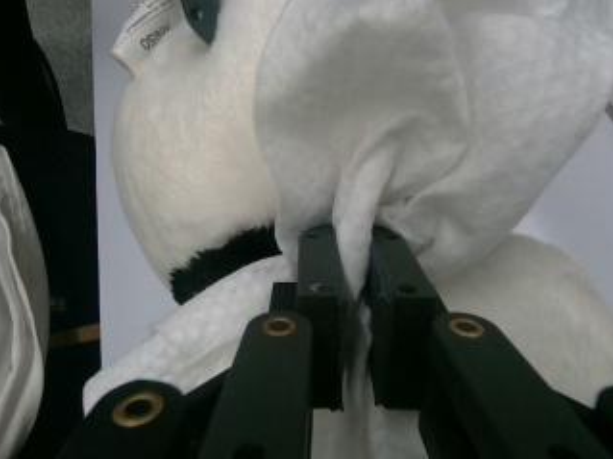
range the surface at <258, 100> to the white wipe at <396, 143> = 3.2 centimeters
which nearer the white wipe at <396, 143> or the surface at <602, 254> = the white wipe at <396, 143>
nearer the camera, the surface at <50, 118> or the surface at <517, 75> = the surface at <517, 75>
range to the surface at <258, 100> = 9.2 centimeters
nearest to cam (the surface at <335, 33>|the surface at <383, 208>) = the surface at <335, 33>
the surface at <402, 156> depth value = 9.6 centimeters
